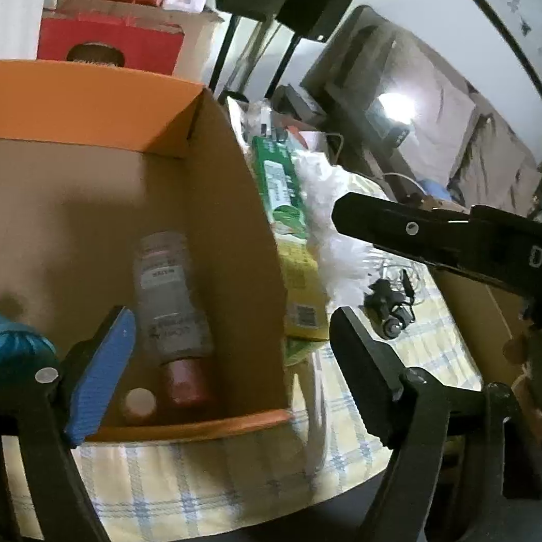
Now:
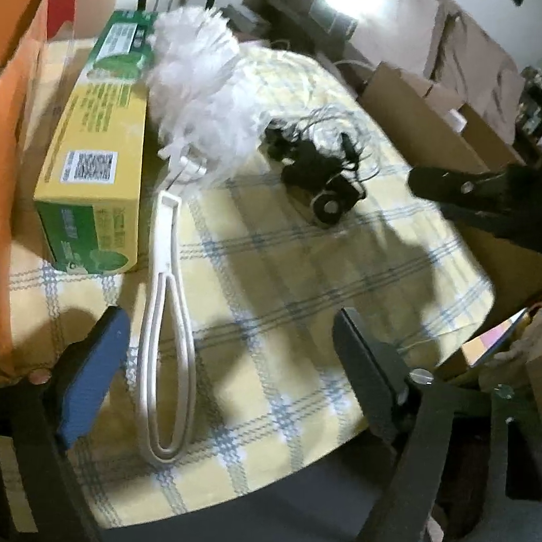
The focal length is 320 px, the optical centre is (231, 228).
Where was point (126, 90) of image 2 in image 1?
[303, 249]
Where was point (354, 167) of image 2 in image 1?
[410, 301]
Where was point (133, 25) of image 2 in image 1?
[280, 166]
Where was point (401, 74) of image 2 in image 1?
[442, 204]
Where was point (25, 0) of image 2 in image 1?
[182, 105]
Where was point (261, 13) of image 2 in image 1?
[319, 101]
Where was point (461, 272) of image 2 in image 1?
[462, 370]
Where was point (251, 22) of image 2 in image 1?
[310, 110]
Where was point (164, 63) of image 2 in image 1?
[330, 237]
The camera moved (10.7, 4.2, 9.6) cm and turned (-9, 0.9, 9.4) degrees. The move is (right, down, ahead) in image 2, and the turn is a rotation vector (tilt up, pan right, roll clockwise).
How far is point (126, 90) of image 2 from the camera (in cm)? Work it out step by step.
Match in image 1: (303, 249)
Lens distortion: too large to triangulate
Depth ≈ 15.1 cm
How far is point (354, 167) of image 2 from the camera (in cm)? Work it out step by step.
Match in image 1: (410, 301)
Lens distortion: too large to triangulate
Depth ≈ 21.0 cm
